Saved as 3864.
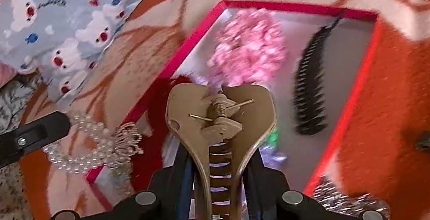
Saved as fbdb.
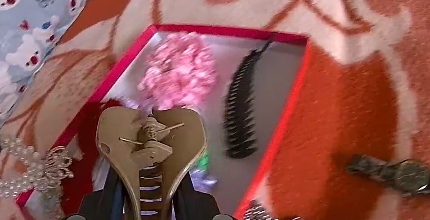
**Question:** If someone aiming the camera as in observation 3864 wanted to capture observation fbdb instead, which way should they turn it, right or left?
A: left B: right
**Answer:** B

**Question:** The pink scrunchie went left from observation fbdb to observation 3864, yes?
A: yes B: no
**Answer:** B

